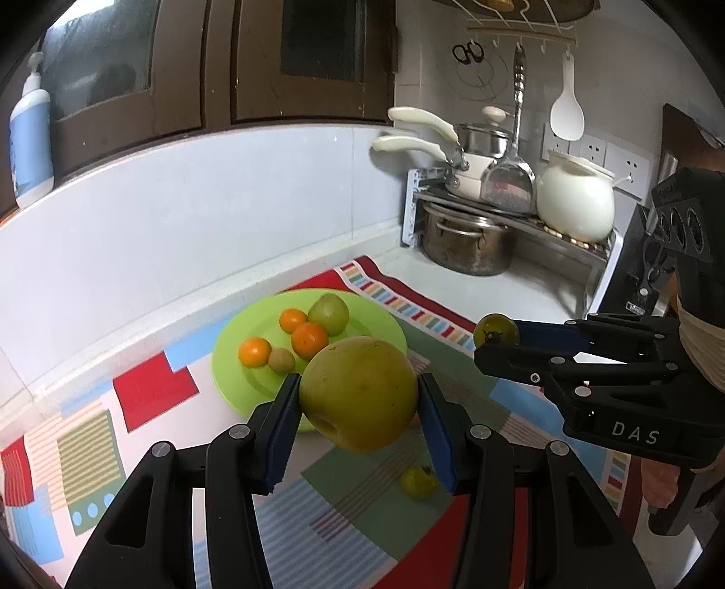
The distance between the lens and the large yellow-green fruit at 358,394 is 9.3 centimetres.
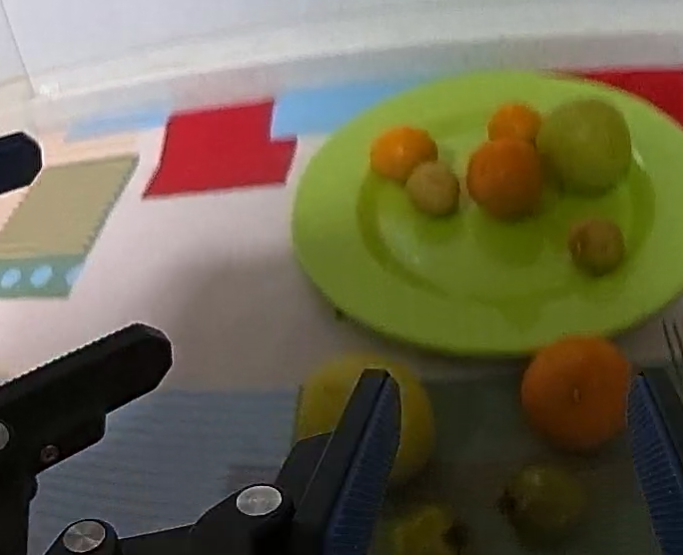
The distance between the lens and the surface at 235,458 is 25.0 centimetres.
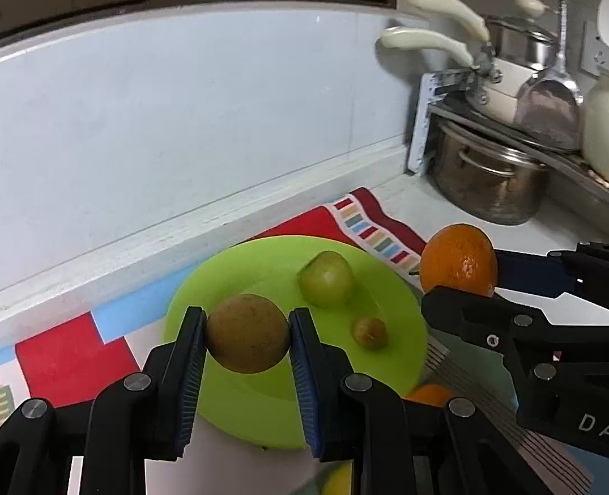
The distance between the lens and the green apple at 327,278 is 29.3 centimetres.
